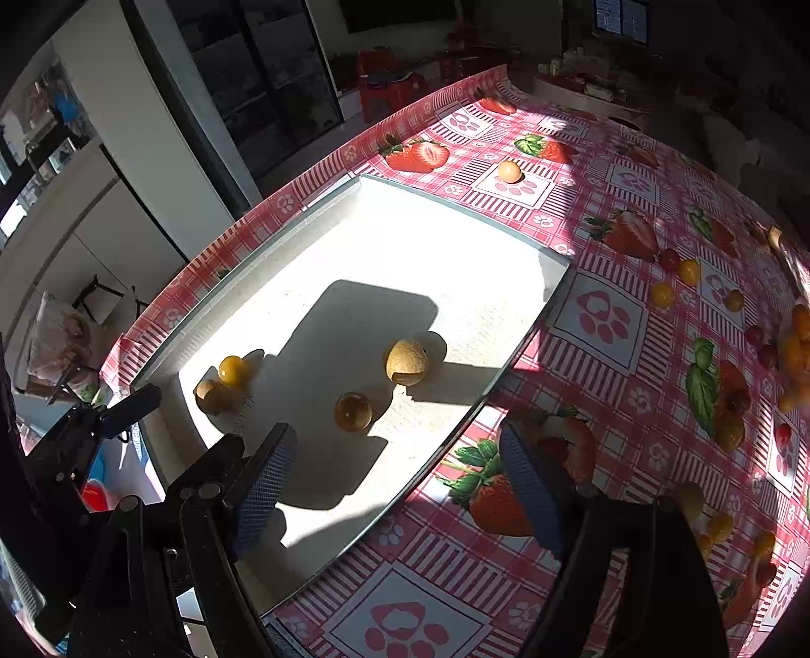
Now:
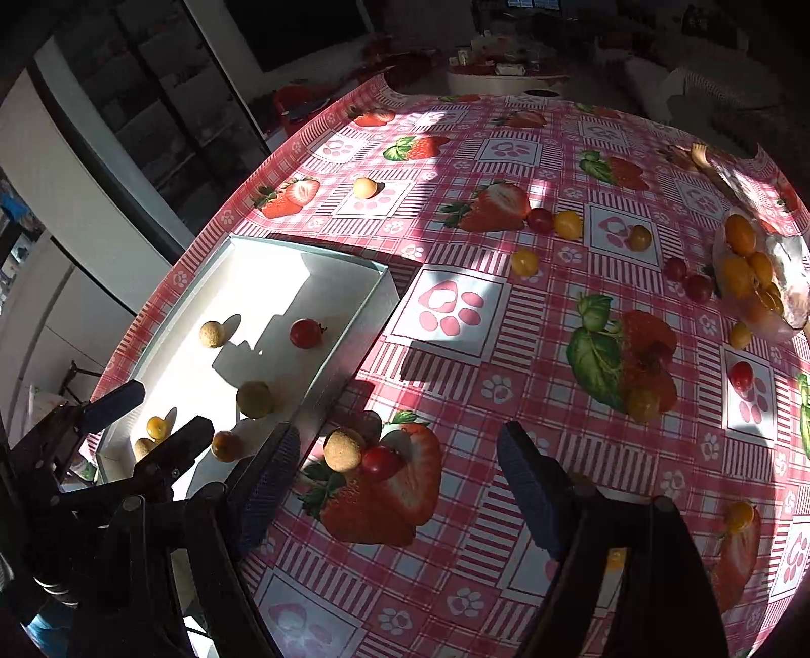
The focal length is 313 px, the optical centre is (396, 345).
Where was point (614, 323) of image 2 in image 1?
[714, 367]
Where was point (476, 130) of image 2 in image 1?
[601, 151]
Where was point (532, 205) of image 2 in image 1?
[659, 243]
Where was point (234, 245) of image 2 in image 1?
[361, 184]
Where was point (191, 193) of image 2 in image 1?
[254, 132]
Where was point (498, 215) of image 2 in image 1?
[635, 243]
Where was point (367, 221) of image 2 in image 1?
[514, 206]
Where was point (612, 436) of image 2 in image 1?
[706, 458]
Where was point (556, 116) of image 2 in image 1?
[665, 161]
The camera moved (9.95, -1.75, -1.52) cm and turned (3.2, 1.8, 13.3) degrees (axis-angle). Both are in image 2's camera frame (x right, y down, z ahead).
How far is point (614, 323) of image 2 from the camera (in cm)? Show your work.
In image 1: (714, 367)
Lens distortion: too large to triangulate
Depth by eye ≈ 17.0 cm
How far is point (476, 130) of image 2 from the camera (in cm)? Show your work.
In image 1: (601, 151)
Lens distortion: too large to triangulate
Depth by eye ≈ 34.3 cm
